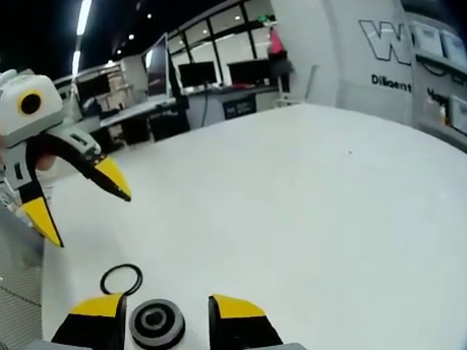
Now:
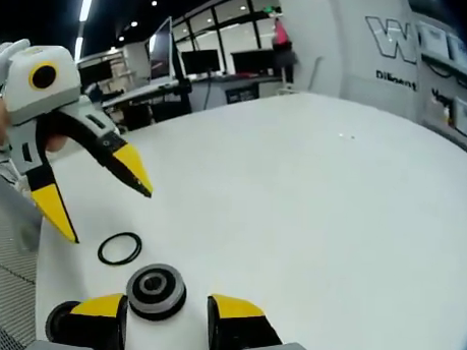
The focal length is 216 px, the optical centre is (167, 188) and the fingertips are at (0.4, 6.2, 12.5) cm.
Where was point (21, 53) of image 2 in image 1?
[10, 82]
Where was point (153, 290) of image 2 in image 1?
[154, 325]
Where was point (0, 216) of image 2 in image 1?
out of view
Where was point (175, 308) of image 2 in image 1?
[175, 340]
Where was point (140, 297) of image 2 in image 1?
[142, 331]
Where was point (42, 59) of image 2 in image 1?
[28, 88]
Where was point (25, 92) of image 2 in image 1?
[15, 117]
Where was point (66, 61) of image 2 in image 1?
[50, 89]
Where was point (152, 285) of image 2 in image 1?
[153, 320]
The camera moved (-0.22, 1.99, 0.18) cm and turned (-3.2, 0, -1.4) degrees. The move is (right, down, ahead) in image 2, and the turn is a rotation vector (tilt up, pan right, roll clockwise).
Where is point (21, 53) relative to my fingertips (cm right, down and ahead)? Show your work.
In image 1: (10, 82)
Lens distortion: too large to triangulate
Depth by eye ≈ 13.2 cm
Right of the camera ≈ -13.1 cm
Down from the camera ≈ -12.1 cm
From the fingertips = (right, down, depth) - fingertips = (-13.1, -12.1, 13.2) - (0.4, 6.2, 12.5) = (-13.5, -18.3, 0.7) cm
Would closing now pinch that exact spot? no
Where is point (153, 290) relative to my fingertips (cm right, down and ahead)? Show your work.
In image 1: (154, 325)
Lens distortion: too large to triangulate
Depth by eye ≈ 13.5 cm
Right of the camera ≈ -1.0 cm
Down from the camera ≈ 6.9 cm
From the fingertips = (right, down, depth) - fingertips = (-1.0, 6.9, 13.5) - (0.4, 6.2, 12.5) = (-1.4, 0.7, 1.0) cm
Would closing now pinch that exact spot? maybe
